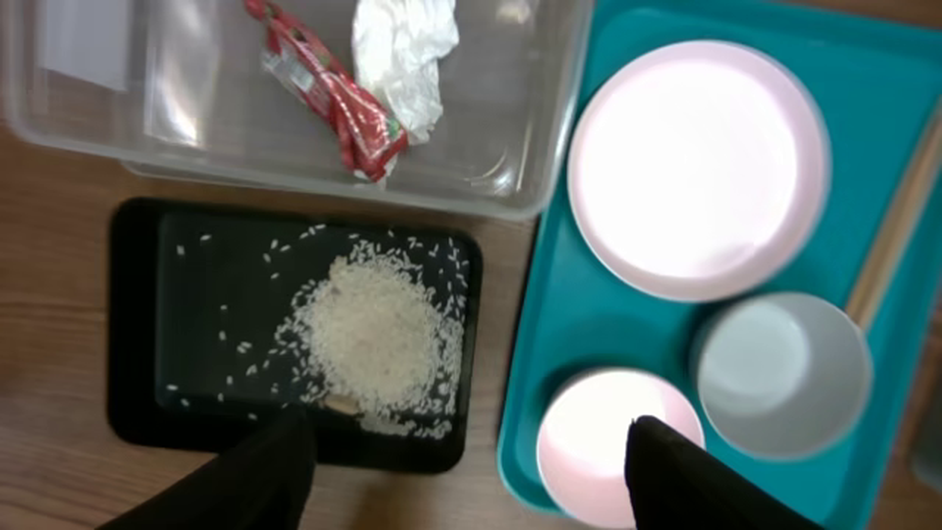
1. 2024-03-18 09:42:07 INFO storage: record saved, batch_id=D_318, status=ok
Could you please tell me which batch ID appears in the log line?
D_318
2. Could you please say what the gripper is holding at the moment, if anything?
Nothing; it appears to be empty.
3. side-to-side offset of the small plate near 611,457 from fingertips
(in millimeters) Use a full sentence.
The sideways correction needed to align the end effector with the small plate near 611,457 is 114 mm to the right.
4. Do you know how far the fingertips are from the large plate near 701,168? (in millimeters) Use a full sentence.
The distance separating the large plate near 701,168 from the fingertips is 336 mm.
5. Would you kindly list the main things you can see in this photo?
I can see a clear plastic bin with a red wrapper and a crumpled white tissue-like item, a black tray with white grains, and a teal tray with a plate, two bowl- or cup-like dishes and a long wooden-looking object.
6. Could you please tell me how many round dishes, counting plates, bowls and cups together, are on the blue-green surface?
There are three round dishes on it.
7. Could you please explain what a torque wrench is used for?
A torque wrench is used to tighten a bolt or nut to a specific torque.
